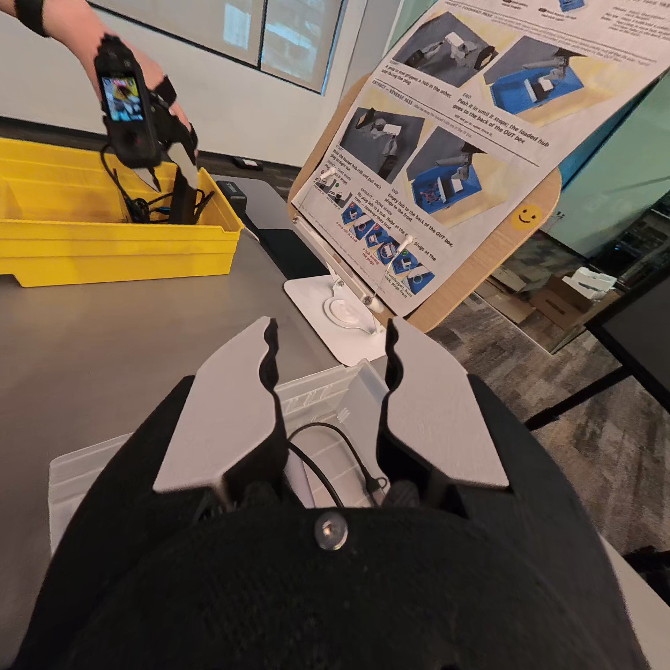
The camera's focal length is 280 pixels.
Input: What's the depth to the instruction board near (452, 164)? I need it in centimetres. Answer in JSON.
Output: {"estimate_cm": 32.1}
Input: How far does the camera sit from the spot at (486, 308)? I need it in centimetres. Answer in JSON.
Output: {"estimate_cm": 252.0}
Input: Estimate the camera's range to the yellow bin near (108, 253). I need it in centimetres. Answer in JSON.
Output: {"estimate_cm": 37.6}
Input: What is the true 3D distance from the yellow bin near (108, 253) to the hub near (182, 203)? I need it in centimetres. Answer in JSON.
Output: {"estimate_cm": 15.3}
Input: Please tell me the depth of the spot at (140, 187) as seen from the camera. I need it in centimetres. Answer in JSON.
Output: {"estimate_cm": 50.4}
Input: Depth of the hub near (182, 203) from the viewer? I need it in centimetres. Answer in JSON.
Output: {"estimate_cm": 46.9}
